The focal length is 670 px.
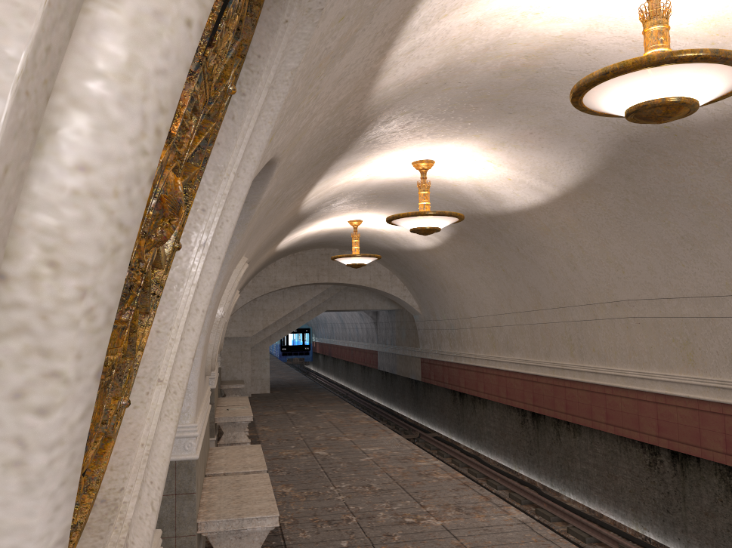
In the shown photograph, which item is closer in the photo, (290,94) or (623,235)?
(290,94)

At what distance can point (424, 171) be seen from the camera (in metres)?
8.60

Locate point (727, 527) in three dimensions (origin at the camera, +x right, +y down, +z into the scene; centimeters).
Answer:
(405, 284, 749)

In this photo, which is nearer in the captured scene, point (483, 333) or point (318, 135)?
point (318, 135)

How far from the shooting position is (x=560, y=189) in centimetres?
835

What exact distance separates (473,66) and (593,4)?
1081mm

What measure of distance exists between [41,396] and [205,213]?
3.29ft

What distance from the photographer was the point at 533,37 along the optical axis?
487 cm

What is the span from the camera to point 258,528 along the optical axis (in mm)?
5102

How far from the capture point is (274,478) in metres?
8.57

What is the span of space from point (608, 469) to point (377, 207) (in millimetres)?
5677

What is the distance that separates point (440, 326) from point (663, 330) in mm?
9033

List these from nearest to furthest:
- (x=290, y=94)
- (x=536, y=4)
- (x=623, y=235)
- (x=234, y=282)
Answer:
(x=290, y=94) → (x=536, y=4) → (x=234, y=282) → (x=623, y=235)

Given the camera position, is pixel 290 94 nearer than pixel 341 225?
Yes

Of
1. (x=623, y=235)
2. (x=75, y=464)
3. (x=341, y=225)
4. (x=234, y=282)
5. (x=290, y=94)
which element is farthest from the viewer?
(x=341, y=225)

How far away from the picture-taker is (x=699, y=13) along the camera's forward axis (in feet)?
14.6

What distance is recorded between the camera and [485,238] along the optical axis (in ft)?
37.8

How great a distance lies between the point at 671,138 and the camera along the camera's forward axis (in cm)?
618

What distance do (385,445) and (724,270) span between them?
19.0ft

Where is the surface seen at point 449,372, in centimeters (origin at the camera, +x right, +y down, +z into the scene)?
(207, 246, 1671)

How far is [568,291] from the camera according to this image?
33.6 feet

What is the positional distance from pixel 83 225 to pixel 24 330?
0.17 ft

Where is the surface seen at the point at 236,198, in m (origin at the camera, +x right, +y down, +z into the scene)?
(-0.26, -0.15, 1.33)
